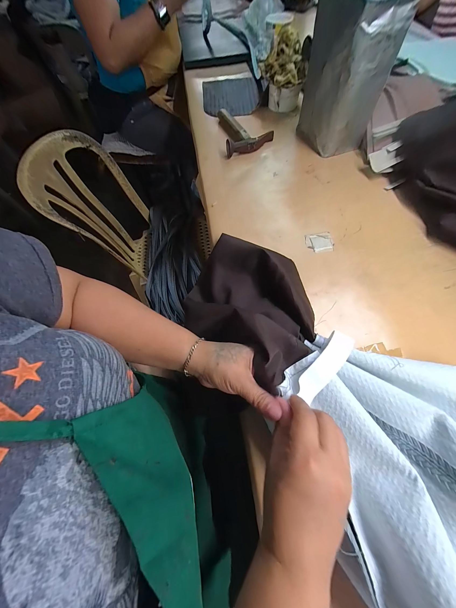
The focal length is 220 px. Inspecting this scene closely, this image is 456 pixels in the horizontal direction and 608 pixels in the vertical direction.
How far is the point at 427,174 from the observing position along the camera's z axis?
0.40 metres

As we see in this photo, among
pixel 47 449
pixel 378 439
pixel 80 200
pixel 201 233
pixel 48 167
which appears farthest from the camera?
pixel 201 233

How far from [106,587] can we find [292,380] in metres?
0.21

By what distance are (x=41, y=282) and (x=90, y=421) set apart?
13.9cm

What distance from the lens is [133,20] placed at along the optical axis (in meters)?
0.58

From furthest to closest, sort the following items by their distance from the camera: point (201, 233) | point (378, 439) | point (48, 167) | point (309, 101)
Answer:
point (201, 233)
point (48, 167)
point (309, 101)
point (378, 439)

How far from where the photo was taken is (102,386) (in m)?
0.17

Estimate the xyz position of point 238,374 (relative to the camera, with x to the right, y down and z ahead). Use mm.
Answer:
(11, 72, 221)

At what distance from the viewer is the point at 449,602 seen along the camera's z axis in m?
0.15

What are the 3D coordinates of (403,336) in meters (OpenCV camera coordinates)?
(0.267, 0.050, 0.329)

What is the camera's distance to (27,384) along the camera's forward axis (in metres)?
0.14

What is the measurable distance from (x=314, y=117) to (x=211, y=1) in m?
1.41

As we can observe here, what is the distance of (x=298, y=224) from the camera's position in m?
0.44

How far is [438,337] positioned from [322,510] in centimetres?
31.9

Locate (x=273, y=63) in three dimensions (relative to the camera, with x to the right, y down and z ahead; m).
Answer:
(0.119, -0.635, 0.572)

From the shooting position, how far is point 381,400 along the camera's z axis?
0.25m

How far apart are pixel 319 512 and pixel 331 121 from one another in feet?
2.17

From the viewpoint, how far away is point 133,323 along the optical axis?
0.26 meters

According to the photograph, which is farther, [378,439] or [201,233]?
[201,233]

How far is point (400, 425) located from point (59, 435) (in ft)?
1.04

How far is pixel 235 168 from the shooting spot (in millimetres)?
538

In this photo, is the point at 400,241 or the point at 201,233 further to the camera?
the point at 201,233

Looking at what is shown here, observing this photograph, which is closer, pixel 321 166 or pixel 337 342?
pixel 337 342
